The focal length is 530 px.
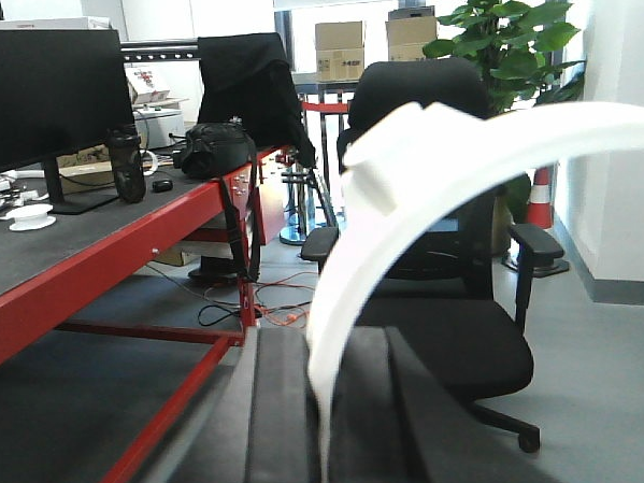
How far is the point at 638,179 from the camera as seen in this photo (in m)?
2.225

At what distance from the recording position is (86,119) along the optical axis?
1538 millimetres

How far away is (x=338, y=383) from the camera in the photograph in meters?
0.093

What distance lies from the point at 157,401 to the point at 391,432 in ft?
6.766

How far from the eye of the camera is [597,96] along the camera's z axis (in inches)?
94.33

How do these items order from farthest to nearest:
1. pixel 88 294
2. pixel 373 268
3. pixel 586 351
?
pixel 586 351
pixel 88 294
pixel 373 268

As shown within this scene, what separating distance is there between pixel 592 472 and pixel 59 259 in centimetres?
150.9

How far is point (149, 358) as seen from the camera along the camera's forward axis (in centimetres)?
225.3

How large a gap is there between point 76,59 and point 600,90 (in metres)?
2.103

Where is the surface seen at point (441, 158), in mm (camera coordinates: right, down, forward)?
(19, -13, 86)

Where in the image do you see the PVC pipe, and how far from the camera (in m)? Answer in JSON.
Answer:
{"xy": [408, 165], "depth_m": 0.089}

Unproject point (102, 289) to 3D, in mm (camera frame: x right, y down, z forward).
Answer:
(-457, 100, 1118)

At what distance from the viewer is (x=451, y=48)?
103.58 inches

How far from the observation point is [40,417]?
1932mm

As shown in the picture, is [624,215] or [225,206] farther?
[624,215]

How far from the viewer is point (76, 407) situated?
1979mm

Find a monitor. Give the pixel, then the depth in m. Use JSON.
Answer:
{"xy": [53, 100], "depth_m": 1.413}

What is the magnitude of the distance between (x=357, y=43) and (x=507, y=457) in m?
3.113

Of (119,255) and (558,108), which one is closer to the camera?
(558,108)
